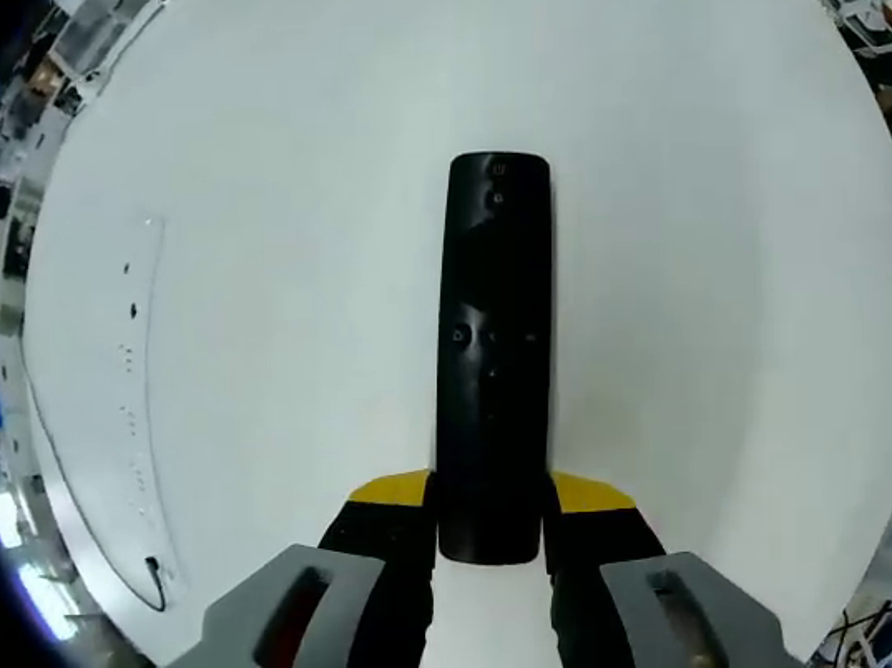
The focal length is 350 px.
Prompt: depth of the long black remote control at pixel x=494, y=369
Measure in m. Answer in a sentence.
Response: From the viewpoint of this photo, the long black remote control at pixel x=494, y=369 is 0.107 meters away.

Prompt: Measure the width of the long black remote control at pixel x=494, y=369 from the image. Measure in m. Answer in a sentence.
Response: The long black remote control at pixel x=494, y=369 measures 0.035 meters across.

